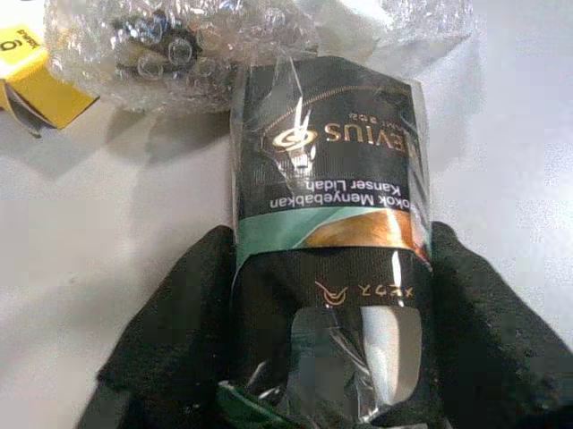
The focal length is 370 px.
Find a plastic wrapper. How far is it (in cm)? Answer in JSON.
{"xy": [333, 323], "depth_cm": 6.8}
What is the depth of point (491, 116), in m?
0.13
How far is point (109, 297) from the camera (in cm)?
11.2
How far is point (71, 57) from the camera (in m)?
0.10
